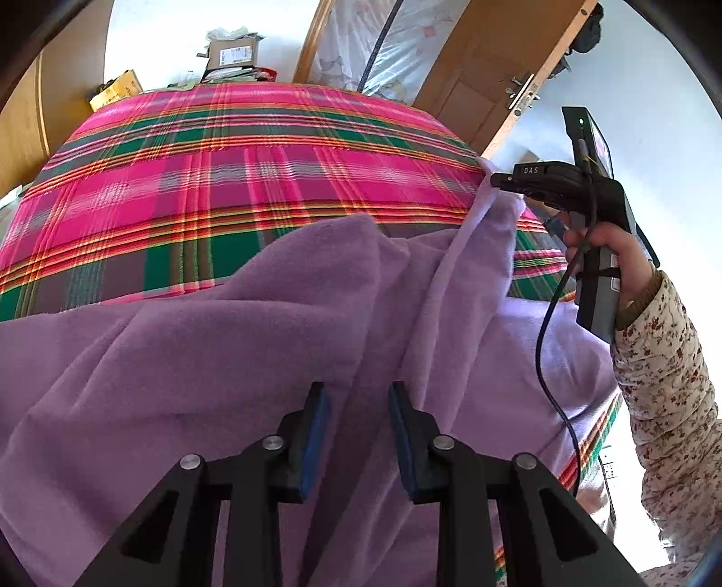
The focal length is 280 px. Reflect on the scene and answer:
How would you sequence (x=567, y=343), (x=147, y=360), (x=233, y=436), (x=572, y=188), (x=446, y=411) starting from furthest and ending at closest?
1. (x=567, y=343)
2. (x=572, y=188)
3. (x=446, y=411)
4. (x=233, y=436)
5. (x=147, y=360)

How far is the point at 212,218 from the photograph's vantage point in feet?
0.567

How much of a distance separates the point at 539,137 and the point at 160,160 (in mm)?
1465

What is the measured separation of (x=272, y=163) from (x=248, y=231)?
9.9 cm

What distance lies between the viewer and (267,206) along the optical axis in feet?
0.639

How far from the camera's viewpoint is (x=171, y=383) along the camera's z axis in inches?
3.55

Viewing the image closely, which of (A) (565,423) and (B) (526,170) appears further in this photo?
(B) (526,170)

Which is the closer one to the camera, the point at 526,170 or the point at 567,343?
the point at 526,170

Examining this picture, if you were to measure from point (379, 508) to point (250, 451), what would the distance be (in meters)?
0.073

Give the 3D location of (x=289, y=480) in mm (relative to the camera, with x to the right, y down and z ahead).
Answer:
(-18, 44, 64)

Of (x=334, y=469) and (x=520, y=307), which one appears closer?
(x=334, y=469)

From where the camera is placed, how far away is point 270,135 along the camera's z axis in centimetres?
25.4

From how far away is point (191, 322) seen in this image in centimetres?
8.9

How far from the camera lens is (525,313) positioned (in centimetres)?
22.3

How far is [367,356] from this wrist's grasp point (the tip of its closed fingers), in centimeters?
2.0

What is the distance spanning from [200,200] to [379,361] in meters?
0.180

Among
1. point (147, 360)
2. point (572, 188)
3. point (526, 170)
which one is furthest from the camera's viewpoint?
point (526, 170)

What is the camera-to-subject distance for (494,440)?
15.0cm

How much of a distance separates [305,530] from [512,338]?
201mm

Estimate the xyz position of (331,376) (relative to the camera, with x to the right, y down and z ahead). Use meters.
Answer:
(-0.012, 0.027, 0.123)

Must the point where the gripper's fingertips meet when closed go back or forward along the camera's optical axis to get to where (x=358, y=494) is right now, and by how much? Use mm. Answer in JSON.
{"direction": "back", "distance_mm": 23}

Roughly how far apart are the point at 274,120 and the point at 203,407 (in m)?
0.343

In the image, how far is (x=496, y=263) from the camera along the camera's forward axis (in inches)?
8.75

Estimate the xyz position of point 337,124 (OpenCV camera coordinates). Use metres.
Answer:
(-0.029, -0.271, 0.321)

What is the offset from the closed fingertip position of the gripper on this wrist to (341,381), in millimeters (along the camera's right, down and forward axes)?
(-7, -4, -4)

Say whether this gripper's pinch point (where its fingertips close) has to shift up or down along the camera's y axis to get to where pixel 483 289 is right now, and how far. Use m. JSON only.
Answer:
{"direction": "up", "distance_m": 0.055}

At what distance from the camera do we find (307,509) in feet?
0.331
